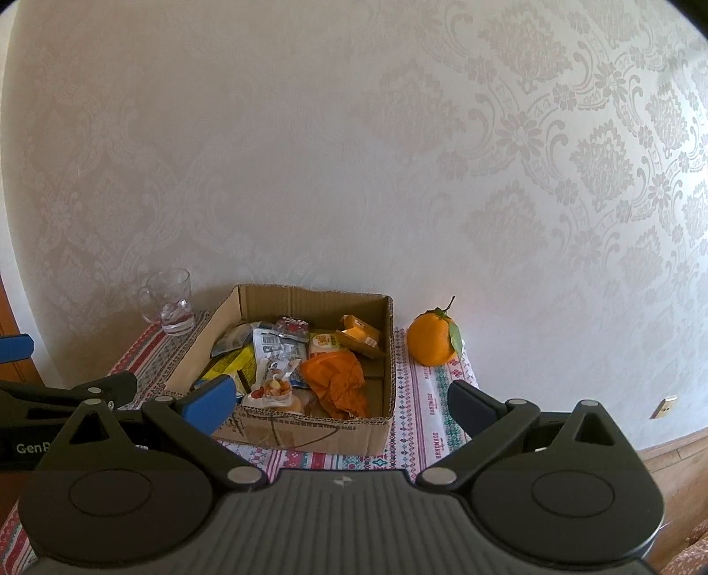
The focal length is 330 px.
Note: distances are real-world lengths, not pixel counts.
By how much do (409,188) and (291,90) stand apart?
8.96 inches

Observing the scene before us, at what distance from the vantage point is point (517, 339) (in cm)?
56.2

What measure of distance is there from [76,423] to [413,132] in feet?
1.579

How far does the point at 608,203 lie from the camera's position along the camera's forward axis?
1.378ft

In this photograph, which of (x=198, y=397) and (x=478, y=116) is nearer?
(x=198, y=397)

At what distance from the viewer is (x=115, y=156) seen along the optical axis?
0.453m

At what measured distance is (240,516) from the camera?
0.044m

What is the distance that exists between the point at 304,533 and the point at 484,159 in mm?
505

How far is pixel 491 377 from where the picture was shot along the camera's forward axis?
0.608 m

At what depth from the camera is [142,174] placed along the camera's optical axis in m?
0.468

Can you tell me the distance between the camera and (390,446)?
0.358 metres

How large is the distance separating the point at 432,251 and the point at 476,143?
0.607 ft

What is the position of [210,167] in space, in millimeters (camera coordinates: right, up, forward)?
(-207, 214, 461)

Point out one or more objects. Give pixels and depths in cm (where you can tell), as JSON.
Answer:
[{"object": "leaf", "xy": [455, 339], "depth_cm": 46.1}, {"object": "tablecloth", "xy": [425, 398], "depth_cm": 43.0}, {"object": "open cardboard box", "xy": [309, 431], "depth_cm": 31.5}, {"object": "yellow packet", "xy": [232, 365], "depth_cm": 41.8}, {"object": "orange wrapper", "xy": [338, 381], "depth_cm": 39.4}, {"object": "glass mug", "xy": [171, 304]}]

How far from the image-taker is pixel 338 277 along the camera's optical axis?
0.534 meters

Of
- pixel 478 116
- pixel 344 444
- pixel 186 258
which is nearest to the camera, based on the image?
pixel 344 444

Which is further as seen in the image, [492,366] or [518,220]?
[492,366]

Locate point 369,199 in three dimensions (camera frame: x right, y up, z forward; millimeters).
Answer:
(41, 154, 471)
